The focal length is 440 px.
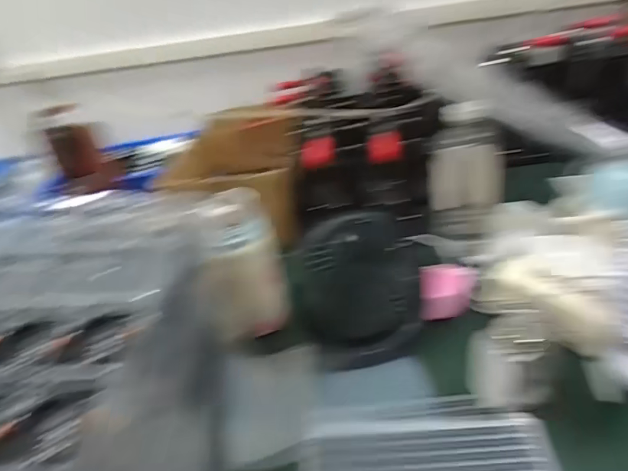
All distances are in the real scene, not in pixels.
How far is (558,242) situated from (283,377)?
393 mm

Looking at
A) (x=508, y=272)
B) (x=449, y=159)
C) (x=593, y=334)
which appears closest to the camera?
(x=593, y=334)

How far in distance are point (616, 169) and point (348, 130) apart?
1.206 ft

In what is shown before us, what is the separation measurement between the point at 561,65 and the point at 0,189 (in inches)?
46.91

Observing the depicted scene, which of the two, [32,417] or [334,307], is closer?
[32,417]

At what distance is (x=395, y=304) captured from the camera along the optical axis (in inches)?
20.27

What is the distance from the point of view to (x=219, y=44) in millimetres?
1153

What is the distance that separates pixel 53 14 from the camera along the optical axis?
1.31m

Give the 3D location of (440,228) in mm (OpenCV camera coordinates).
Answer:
(211, -11, 729)

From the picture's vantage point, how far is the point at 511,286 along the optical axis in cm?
55.3

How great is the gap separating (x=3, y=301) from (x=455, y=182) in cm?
56.8

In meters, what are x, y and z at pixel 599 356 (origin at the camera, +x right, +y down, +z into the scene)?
(0.316, 0.133, 0.483)

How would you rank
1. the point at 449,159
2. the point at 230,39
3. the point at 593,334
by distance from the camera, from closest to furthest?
the point at 593,334 < the point at 449,159 < the point at 230,39

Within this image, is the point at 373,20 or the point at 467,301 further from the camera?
the point at 373,20

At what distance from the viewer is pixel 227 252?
510 millimetres

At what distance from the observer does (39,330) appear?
13.29 inches

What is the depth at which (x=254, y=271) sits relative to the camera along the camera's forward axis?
53.5 centimetres

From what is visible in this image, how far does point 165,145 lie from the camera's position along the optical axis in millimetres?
1053

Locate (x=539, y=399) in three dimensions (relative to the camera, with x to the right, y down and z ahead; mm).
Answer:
(227, 165, 440)

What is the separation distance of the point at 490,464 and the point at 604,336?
0.19m

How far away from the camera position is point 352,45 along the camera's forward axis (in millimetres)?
1011

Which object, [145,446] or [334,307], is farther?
[334,307]

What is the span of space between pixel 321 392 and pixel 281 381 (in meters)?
0.05
